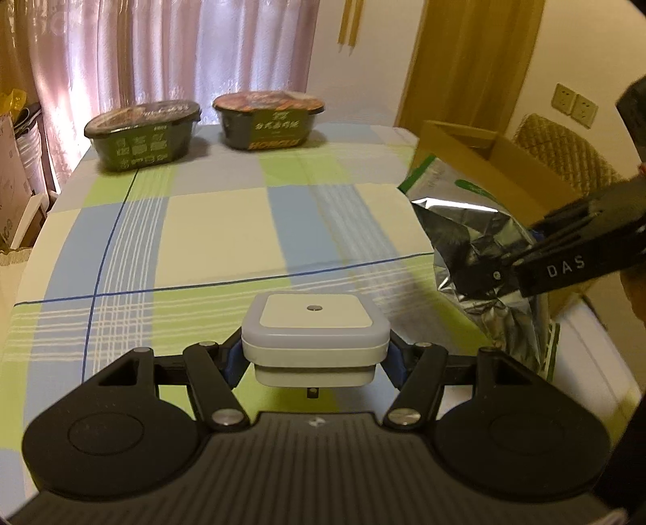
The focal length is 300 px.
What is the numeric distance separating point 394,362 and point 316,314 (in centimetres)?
3.8

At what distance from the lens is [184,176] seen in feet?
1.415

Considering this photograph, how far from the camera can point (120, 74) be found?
938 millimetres

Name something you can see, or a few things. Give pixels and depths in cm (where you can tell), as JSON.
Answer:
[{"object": "open cardboard box", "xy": [505, 173]}, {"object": "checked tablecloth", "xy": [210, 226], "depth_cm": 35.8}, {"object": "white square plug-in night light", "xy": [315, 334], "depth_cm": 10.9}]

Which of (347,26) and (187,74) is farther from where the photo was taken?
(187,74)

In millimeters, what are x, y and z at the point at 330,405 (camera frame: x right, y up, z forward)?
(11, -120, 223)

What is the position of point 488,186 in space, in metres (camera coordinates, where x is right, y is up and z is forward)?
(0.220, 0.091, 0.336)

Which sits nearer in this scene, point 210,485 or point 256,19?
point 210,485

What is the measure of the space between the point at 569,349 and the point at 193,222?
529 millimetres

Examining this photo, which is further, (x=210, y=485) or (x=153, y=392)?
(x=153, y=392)

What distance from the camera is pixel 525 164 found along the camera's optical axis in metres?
0.449

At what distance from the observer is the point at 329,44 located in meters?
1.011

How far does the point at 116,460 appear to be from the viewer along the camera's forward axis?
0.038 m

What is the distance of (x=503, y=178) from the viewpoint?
31.1 centimetres

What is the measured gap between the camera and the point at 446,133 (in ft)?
1.266

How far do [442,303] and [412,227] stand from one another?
5.36 inches

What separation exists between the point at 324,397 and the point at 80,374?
221 millimetres

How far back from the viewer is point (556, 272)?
0.112m
